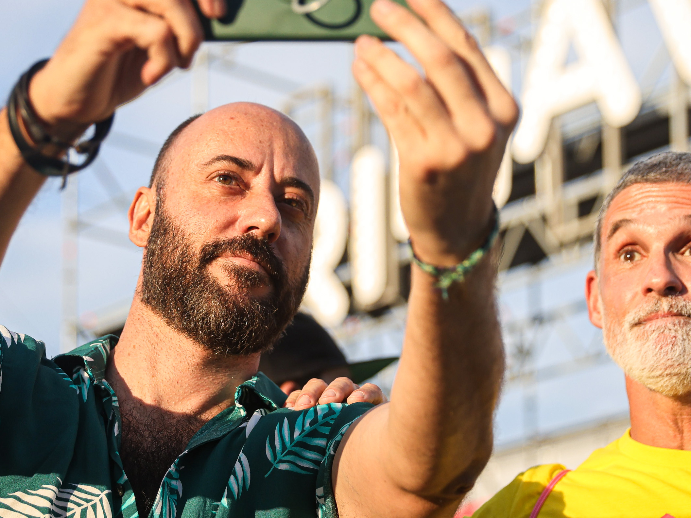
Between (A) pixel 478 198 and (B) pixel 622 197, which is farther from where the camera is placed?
(B) pixel 622 197

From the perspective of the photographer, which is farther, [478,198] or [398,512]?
[398,512]

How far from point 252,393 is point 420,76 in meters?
0.90

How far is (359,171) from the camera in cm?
1548

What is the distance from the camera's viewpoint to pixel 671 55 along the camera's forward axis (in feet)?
37.8

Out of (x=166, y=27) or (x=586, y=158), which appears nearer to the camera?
(x=166, y=27)

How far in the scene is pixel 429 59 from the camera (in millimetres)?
1344

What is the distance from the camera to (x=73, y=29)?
4.84 ft

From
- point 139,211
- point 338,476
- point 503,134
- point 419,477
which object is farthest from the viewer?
point 139,211

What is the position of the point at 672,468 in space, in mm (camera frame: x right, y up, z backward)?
(650, -418, -2465)

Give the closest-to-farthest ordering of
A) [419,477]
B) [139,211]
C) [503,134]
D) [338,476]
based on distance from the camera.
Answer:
1. [503,134]
2. [419,477]
3. [338,476]
4. [139,211]

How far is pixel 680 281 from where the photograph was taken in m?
2.50

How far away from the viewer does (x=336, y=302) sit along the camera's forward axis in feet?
49.5

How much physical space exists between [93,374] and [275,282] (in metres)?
0.37

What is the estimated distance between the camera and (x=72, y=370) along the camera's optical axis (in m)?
2.25

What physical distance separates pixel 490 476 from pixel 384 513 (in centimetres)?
1217

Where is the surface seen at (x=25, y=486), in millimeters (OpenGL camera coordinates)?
(-482, -344, -1938)

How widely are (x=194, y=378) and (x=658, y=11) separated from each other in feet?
34.1

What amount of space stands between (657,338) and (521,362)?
12.4 meters

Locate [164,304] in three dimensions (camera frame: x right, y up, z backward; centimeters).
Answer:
(-30, -8, -215)

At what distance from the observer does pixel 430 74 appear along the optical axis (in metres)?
1.35

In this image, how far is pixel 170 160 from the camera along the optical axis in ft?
7.56

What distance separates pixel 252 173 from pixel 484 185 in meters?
0.85
